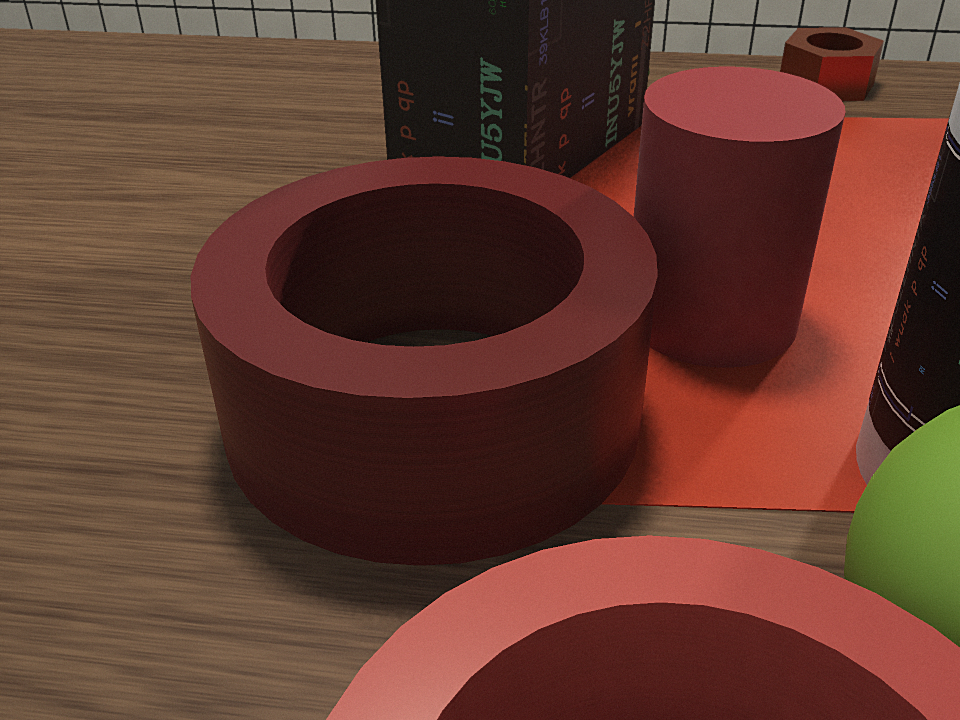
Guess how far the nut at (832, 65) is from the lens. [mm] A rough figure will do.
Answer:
425 millimeters
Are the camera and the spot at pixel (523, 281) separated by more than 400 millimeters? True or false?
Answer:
false
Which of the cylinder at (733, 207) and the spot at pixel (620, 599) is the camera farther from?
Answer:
the cylinder at (733, 207)
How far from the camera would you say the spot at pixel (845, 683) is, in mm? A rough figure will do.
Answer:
145 millimeters
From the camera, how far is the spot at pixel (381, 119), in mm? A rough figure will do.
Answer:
425 millimeters
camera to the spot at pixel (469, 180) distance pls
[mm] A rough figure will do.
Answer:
267 millimeters
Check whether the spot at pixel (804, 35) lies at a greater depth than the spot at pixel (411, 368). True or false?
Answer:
true
